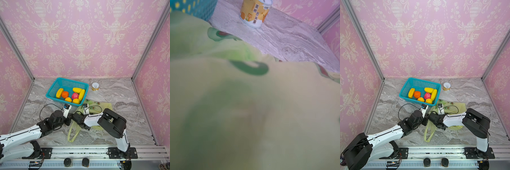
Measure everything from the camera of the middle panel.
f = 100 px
- In the gripper frame, how far must I translate up or down so I'm aligned with the can @ column 253, row 13? Reply in plain English.
- Around 12.7 centimetres up, I think.
- How far ahead of the fingertips is the can @ column 253, row 13, measured along the gripper's pointing direction? Reply in plain English.
- Approximately 23.2 centimetres.
- The gripper needs to line up with the can @ column 253, row 13; what side-to-side move does that take? Reply in plain English.
- 1.6 centimetres right or so.
